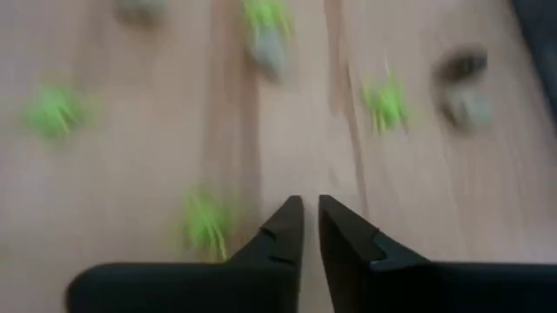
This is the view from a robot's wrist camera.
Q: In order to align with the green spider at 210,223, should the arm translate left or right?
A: Left.
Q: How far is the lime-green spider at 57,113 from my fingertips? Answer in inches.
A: 4.2 in.
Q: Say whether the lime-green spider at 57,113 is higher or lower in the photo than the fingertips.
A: Higher.
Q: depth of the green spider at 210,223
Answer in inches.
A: 4.4 in.
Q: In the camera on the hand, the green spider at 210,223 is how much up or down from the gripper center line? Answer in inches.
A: Down by 0.3 in.
